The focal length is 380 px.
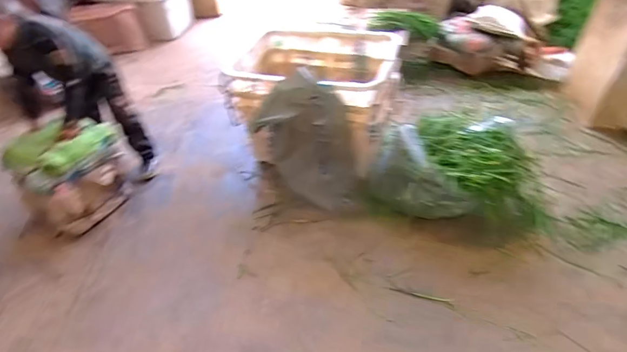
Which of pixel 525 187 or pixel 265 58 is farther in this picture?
pixel 265 58

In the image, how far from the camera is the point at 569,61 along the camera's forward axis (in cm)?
210.1

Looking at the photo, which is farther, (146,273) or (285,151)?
(285,151)

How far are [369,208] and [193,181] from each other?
2.713ft

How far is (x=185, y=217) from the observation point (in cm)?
160.4

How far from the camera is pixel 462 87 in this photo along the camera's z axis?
7.508ft

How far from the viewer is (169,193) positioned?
1.708m

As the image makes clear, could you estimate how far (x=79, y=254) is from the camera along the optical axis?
4.904 feet

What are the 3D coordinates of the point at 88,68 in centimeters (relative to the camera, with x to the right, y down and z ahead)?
(-99.7, -47.6, 166.6)

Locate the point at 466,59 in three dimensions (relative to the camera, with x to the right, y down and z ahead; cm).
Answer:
(94.5, -72.5, 232.4)

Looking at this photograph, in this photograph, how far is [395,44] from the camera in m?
1.621

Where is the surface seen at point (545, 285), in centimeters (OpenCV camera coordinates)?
(82.8, 39.1, 134.2)

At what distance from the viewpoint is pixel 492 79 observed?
238.7 centimetres

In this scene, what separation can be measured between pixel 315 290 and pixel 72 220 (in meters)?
1.035

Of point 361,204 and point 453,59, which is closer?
point 361,204

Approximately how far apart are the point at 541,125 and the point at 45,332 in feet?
7.538

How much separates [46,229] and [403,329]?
59.36 inches

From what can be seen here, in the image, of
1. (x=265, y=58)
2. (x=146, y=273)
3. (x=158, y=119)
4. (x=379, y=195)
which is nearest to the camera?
(x=146, y=273)

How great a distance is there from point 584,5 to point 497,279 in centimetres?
194.2

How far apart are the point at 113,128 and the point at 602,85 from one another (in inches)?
89.19

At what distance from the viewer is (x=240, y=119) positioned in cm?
173.4

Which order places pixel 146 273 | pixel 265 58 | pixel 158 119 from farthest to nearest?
pixel 158 119 → pixel 265 58 → pixel 146 273

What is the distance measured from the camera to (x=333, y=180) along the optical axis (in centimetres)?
162.7
